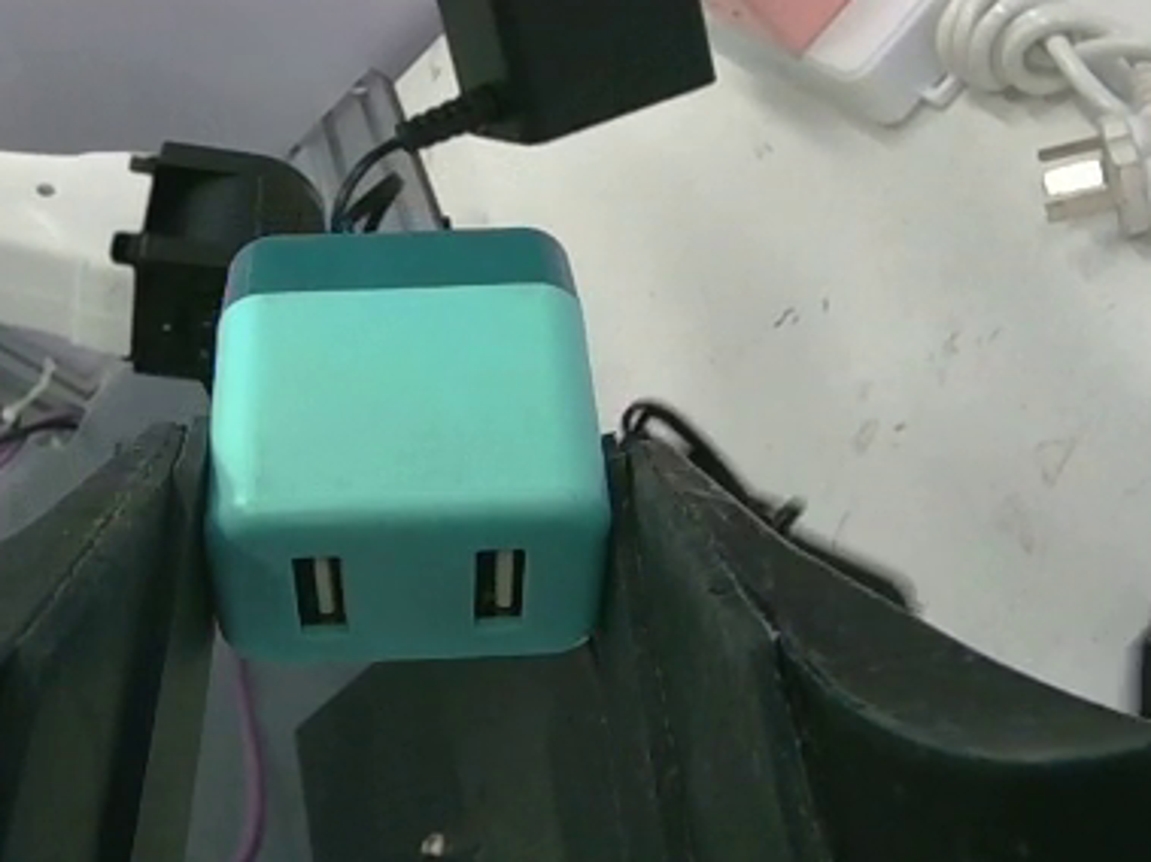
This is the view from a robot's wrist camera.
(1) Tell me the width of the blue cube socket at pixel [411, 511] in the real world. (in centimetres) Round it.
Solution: 4 cm
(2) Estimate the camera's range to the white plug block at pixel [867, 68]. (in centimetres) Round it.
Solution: 44 cm
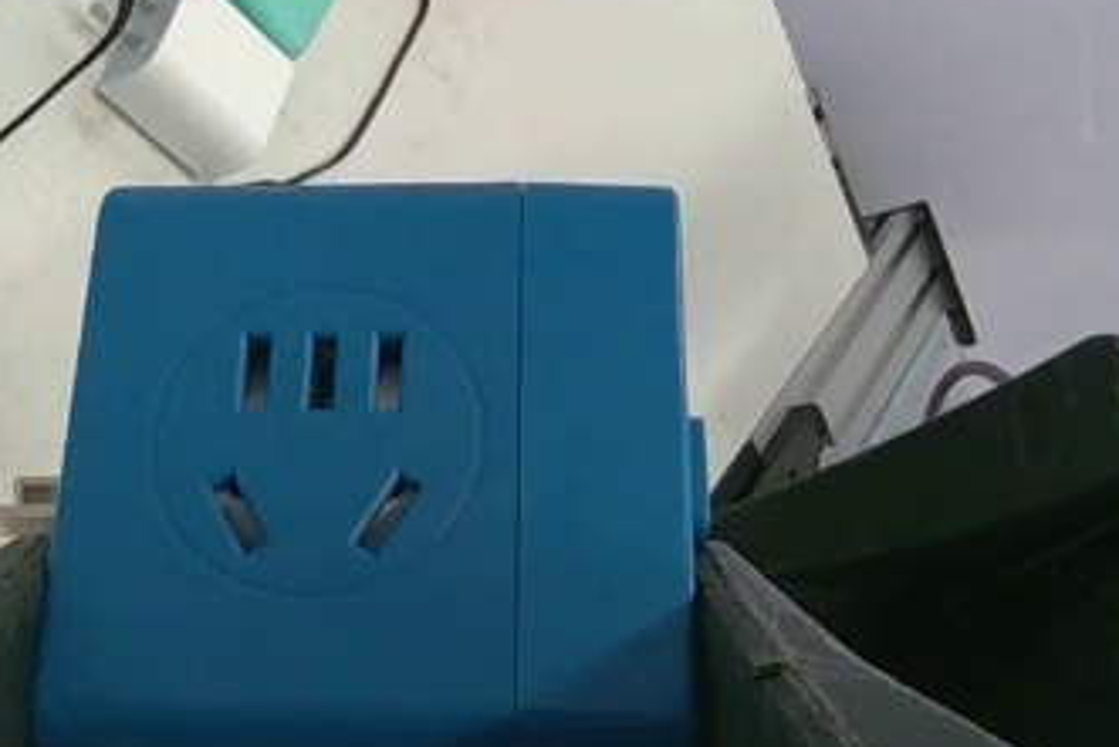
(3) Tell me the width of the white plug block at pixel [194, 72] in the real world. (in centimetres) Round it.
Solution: 5 cm
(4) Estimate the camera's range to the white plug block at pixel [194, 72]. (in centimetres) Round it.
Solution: 40 cm
